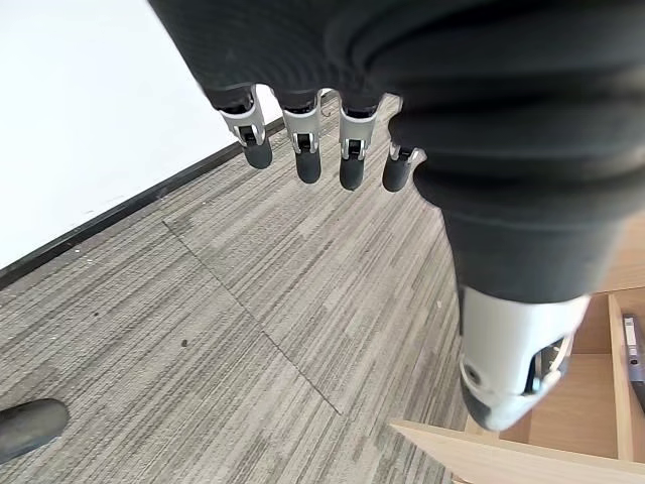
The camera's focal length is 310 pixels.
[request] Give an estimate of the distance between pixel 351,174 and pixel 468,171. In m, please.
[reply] 0.122
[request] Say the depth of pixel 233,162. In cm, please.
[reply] 73.4
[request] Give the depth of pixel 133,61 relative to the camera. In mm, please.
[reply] 456
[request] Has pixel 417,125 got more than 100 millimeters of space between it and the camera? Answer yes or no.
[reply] No.
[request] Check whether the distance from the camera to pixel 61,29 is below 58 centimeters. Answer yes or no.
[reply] Yes.
